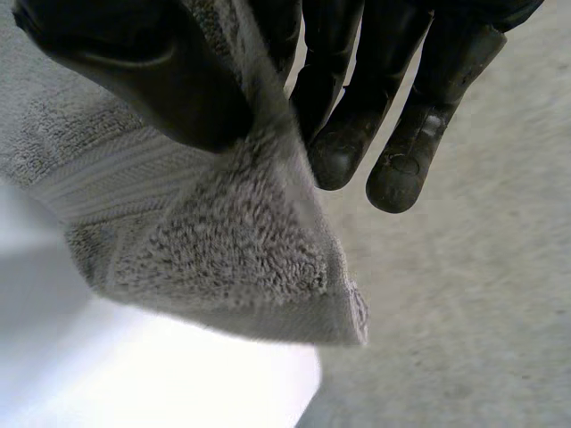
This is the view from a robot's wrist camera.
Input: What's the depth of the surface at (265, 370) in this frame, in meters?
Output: 0.586 m
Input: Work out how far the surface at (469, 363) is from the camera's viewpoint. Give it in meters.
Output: 0.659 m
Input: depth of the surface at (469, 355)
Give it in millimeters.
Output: 657 mm
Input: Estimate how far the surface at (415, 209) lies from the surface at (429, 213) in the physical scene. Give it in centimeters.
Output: 2.6 cm
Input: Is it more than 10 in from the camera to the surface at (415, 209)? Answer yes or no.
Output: yes
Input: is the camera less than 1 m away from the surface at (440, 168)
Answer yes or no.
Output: yes
